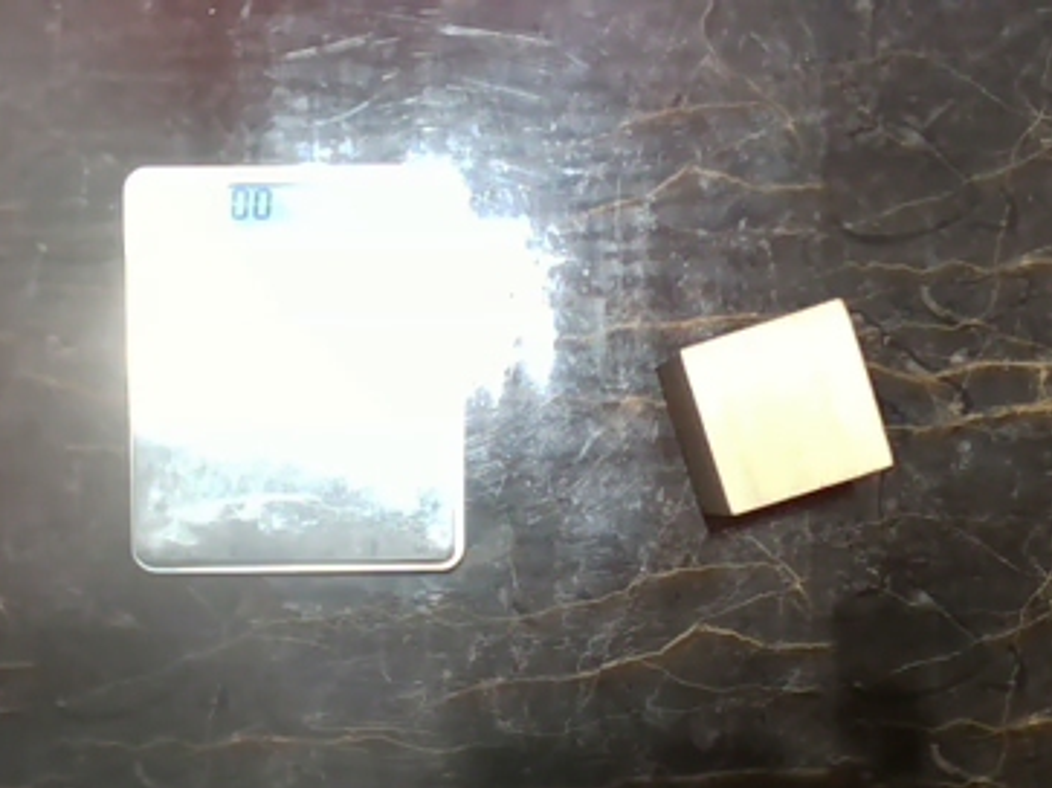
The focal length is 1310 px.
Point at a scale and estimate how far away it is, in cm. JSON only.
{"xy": [317, 273], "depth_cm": 41.2}
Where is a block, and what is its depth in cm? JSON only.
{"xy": [769, 392], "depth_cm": 37.2}
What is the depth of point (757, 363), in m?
0.373
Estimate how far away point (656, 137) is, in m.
0.420
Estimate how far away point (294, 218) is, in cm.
41.3
